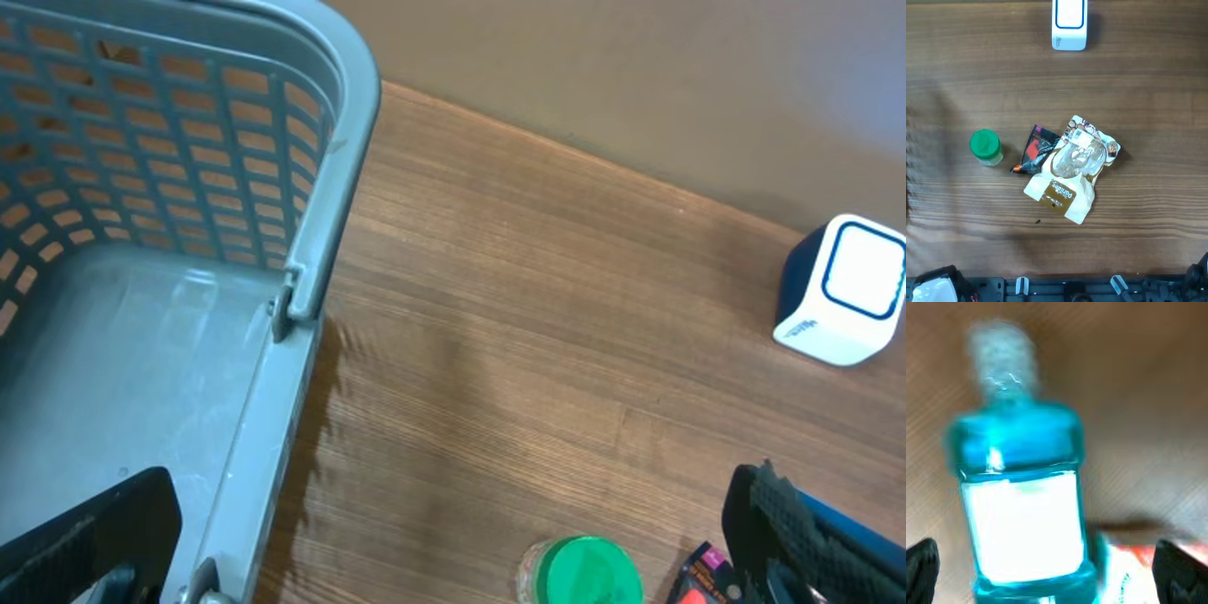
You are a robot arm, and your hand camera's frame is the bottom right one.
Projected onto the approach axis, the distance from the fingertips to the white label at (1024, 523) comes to 0.05m.
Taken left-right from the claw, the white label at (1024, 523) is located 0.01m left.
